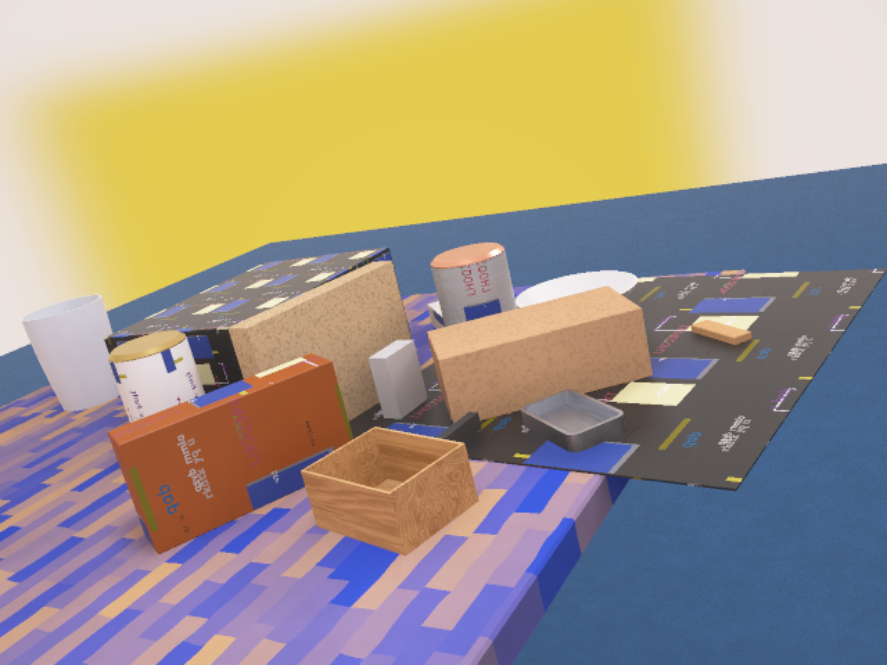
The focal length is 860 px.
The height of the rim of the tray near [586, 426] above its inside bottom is 1.1 cm.
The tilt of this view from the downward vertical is 74°.
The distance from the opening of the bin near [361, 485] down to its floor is 4.2 cm.
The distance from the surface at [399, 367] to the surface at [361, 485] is 22.0 cm.
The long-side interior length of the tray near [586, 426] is 7.4 cm.
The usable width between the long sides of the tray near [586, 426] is 4.4 cm.
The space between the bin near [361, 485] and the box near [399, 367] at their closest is 11.1 cm.
